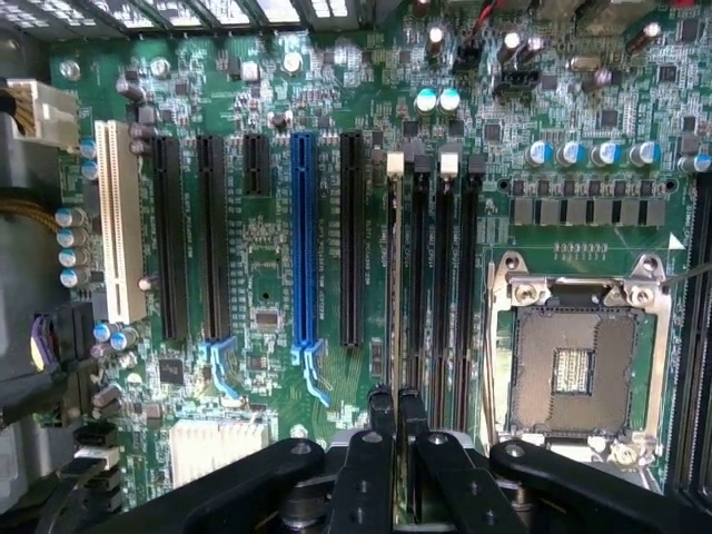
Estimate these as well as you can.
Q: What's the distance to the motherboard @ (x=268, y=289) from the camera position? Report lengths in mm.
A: 197 millimeters
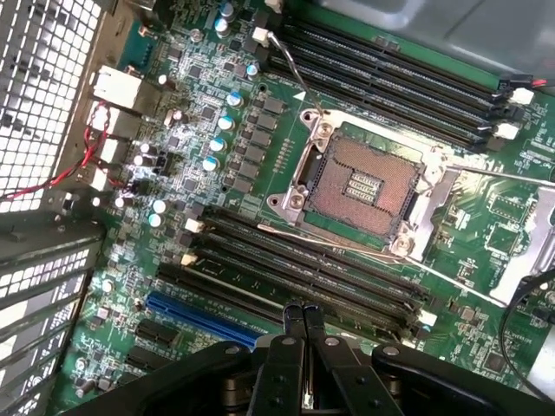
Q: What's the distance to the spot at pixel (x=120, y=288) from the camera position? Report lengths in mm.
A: 225 millimeters
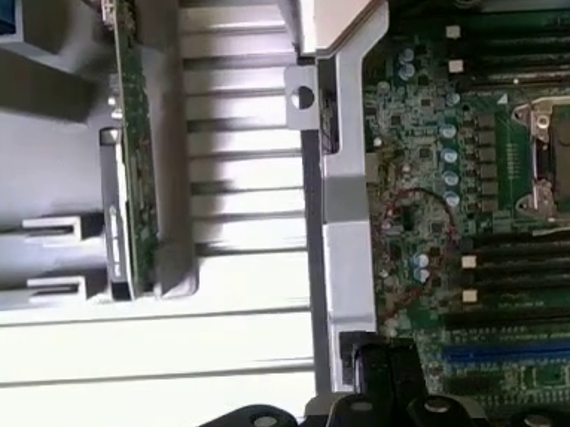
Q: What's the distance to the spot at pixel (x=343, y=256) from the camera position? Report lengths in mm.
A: 210 millimeters
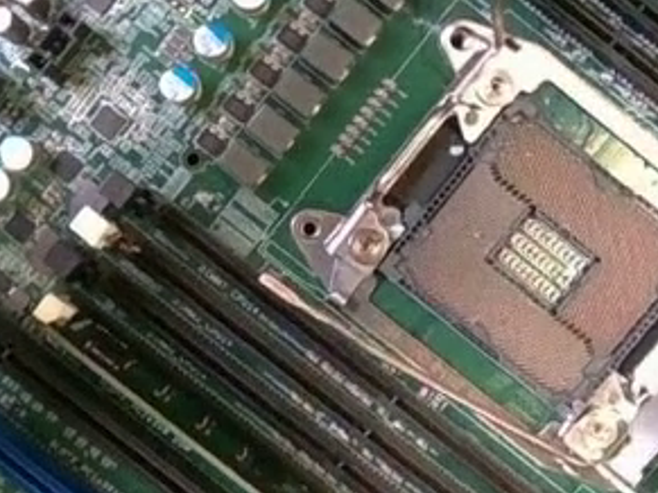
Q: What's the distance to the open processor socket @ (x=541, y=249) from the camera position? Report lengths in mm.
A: 215 millimeters
